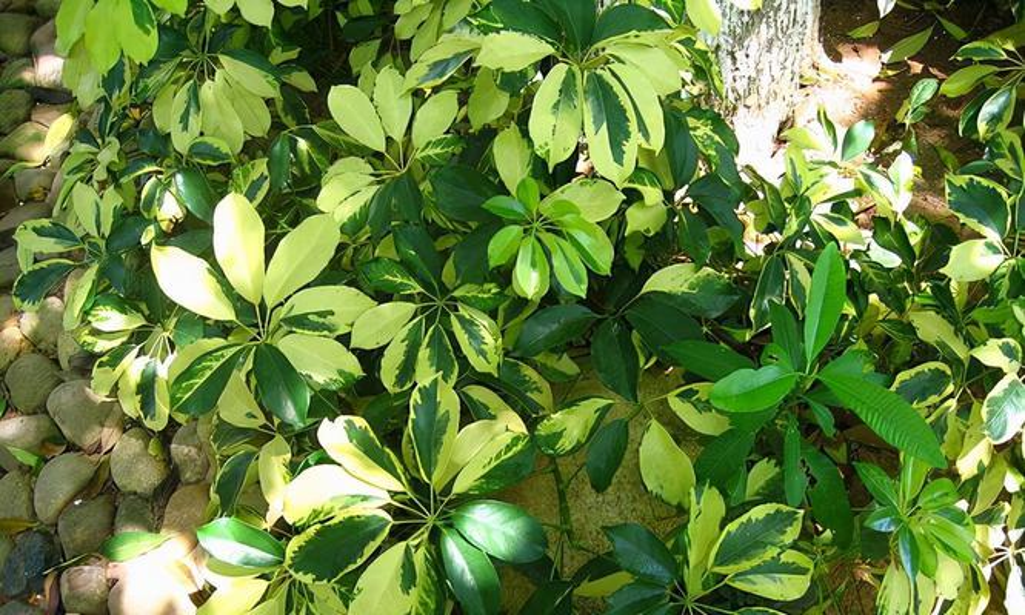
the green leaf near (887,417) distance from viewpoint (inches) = 42.0
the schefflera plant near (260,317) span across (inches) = 7.1
